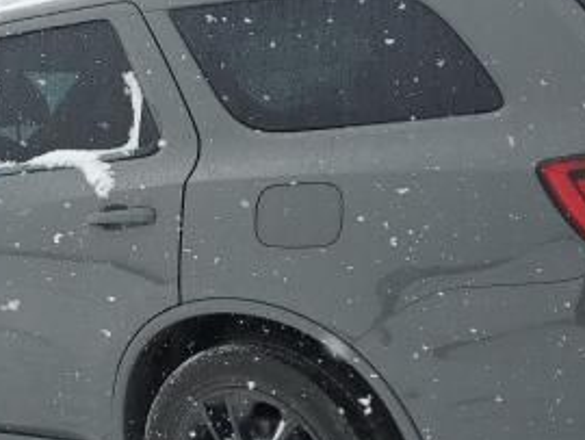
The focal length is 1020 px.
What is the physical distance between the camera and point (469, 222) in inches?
92.6

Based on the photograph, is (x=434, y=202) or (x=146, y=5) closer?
(x=434, y=202)

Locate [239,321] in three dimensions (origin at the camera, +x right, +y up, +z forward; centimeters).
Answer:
(-14, -28, 275)

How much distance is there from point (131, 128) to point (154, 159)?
0.15 metres

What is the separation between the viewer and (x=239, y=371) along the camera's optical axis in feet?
8.78

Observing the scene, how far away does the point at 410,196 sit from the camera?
7.92 feet

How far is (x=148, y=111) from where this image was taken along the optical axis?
9.53 ft

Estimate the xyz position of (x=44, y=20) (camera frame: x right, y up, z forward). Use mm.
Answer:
(-791, 633, 3250)

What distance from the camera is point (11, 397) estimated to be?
3.20 metres

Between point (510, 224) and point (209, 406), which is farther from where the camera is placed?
point (209, 406)

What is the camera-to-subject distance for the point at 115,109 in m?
3.00

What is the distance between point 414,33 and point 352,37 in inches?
6.5

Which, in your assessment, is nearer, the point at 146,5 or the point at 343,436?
the point at 343,436

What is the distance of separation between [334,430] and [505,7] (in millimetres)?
1089

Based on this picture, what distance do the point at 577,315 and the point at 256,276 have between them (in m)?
0.79

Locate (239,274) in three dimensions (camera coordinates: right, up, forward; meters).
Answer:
(-0.14, -0.14, 2.62)

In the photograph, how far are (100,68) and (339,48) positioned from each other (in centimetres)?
83

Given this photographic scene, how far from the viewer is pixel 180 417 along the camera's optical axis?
9.22 feet

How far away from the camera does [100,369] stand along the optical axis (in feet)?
9.69

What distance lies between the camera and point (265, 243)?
2595mm

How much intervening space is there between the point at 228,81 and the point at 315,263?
60 cm
